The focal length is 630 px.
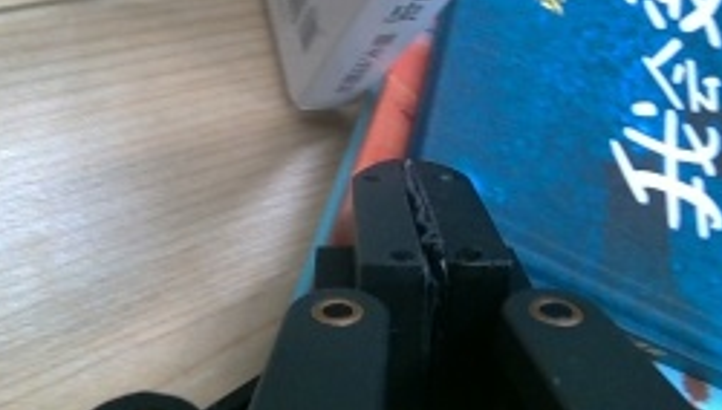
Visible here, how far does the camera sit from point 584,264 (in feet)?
0.397

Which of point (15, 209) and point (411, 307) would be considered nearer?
point (411, 307)

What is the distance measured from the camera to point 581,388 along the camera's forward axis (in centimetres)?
6.1

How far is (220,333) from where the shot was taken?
0.117 meters

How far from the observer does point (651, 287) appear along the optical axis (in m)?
0.128

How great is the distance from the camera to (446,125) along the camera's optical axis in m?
0.115

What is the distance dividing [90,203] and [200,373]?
1.46 inches

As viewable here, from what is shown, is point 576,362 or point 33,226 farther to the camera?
point 33,226

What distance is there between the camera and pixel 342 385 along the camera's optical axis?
2.40 inches

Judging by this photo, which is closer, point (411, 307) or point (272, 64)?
point (411, 307)

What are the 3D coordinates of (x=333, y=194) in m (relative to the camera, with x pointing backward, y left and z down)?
(-0.129, 0.006, -0.002)

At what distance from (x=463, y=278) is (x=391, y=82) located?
1.90 inches

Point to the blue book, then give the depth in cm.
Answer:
(671, 76), 16.4 cm

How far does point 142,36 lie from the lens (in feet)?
0.414

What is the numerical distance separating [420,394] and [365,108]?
6.2 cm

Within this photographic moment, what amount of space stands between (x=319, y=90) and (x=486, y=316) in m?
0.063

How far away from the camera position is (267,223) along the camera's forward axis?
0.418ft

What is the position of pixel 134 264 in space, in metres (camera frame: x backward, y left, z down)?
(-0.114, 0.042, 0.011)
